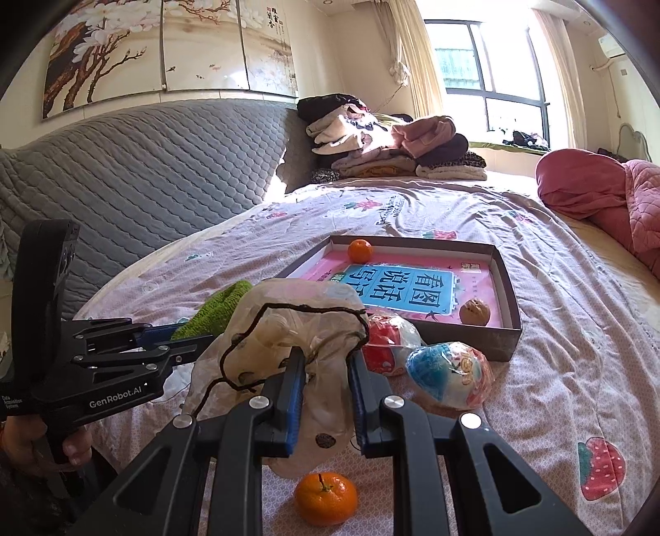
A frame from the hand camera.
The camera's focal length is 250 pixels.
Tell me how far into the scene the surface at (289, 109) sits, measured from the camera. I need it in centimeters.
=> Approx. 128.2 cm.
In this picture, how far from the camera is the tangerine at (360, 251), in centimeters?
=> Approx. 40.8 cm.
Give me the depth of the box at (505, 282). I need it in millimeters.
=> Approx. 264 mm.
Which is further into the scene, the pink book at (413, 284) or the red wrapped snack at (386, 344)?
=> The pink book.
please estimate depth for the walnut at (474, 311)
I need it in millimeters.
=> Approx. 217 mm.
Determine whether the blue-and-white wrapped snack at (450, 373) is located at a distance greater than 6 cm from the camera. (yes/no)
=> Yes.
